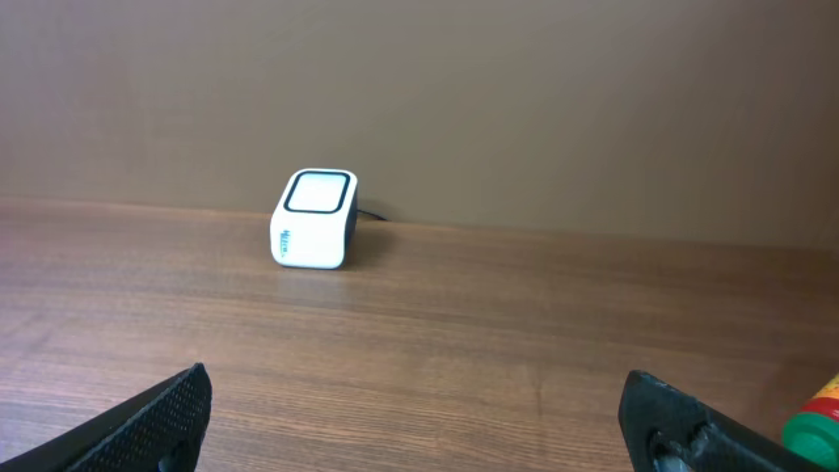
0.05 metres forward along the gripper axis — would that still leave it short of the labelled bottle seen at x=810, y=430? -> yes
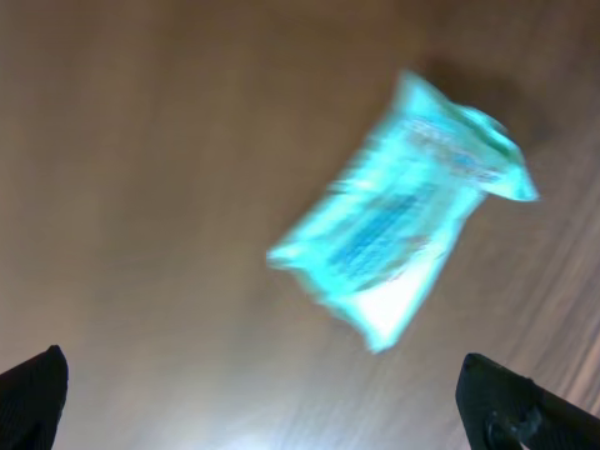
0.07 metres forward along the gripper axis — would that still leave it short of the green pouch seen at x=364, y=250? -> yes
